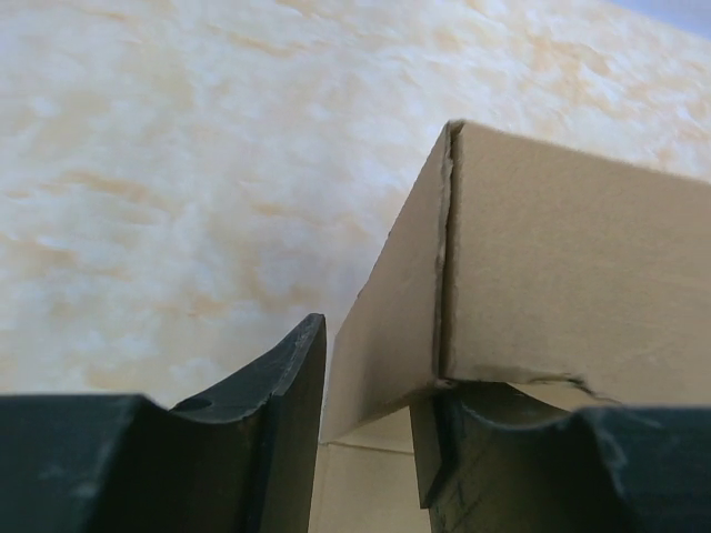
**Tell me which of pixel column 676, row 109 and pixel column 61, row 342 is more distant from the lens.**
Pixel column 676, row 109

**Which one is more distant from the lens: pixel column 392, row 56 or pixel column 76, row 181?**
Pixel column 392, row 56

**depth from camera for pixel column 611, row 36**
Roughly 39.0 centimeters

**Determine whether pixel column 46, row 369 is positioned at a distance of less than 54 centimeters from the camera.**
Yep

